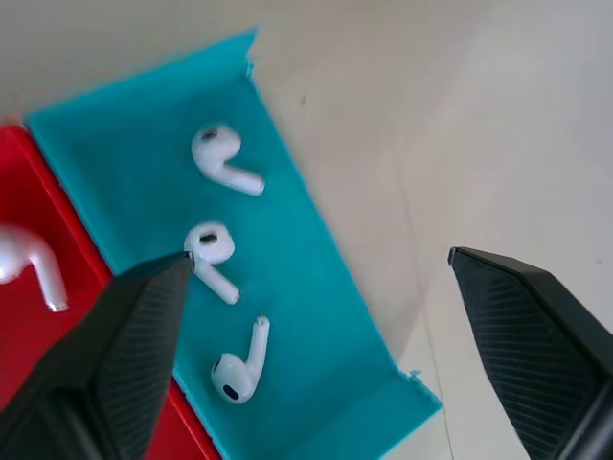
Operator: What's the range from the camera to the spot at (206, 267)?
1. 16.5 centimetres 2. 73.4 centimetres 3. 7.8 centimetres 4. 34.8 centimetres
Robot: 1
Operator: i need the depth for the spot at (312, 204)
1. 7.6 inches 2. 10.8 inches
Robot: 1
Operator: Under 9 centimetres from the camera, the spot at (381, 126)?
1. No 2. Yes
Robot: 1
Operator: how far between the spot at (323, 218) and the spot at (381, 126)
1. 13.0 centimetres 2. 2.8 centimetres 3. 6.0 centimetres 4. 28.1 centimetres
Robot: 3
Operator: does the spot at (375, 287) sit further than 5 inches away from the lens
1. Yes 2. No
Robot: 1
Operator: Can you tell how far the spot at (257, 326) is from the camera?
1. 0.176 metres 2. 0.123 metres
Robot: 1
